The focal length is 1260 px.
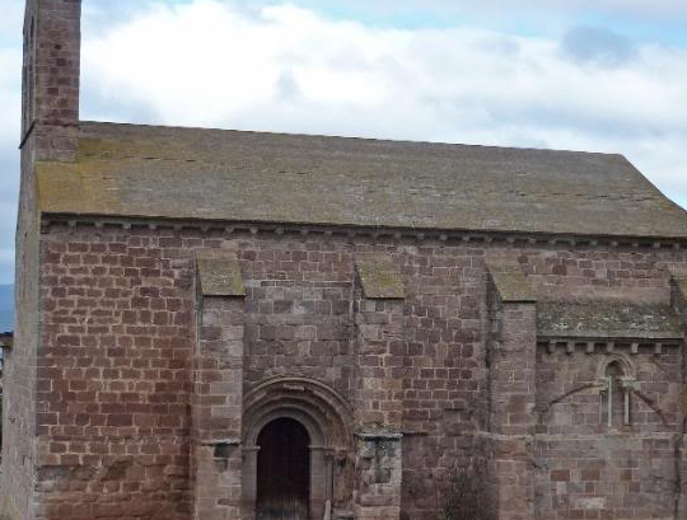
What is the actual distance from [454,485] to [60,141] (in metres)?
11.3

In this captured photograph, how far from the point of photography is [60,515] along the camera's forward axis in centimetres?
2489

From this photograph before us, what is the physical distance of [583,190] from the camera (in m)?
30.3

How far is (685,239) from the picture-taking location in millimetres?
28633

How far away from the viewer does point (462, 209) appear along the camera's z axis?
93.0 ft

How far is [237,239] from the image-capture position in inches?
1034

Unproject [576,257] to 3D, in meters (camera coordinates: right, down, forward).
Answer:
(5.27, -0.06, 28.23)

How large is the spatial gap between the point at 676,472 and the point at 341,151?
1073 cm

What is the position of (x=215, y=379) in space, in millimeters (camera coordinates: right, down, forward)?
(-2520, 2360, 24947)

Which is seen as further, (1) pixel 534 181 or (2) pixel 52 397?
(1) pixel 534 181

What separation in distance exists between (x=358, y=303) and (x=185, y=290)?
11.8 feet

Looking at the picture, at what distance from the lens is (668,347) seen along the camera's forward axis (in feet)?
92.0

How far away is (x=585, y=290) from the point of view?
1111 inches

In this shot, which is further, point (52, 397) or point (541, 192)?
point (541, 192)

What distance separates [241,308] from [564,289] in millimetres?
7571

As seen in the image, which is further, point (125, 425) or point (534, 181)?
point (534, 181)

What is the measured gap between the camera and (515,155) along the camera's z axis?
104ft

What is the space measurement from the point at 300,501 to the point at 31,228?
26.8ft

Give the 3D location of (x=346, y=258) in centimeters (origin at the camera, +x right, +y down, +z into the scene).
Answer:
(7, -3, 2693)

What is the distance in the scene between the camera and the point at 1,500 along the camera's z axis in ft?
103

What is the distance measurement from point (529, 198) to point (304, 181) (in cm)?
537
